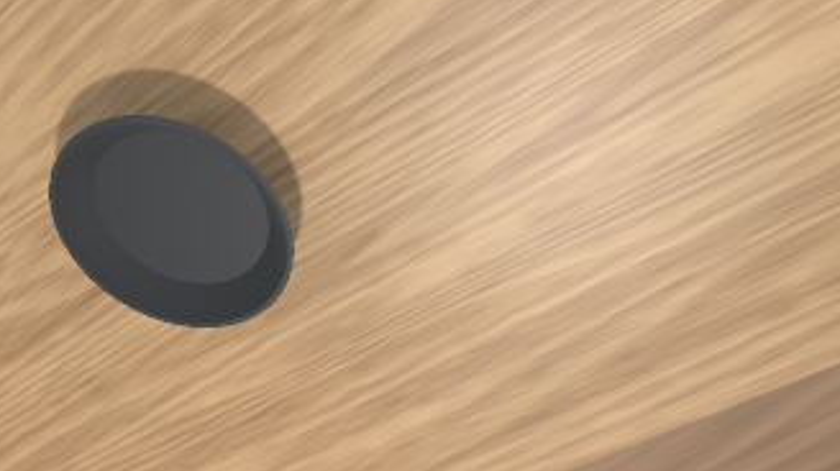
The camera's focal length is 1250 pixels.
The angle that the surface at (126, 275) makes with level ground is 45°.
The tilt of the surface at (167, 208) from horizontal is 0°.
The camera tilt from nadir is 38°.
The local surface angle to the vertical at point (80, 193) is 46°.
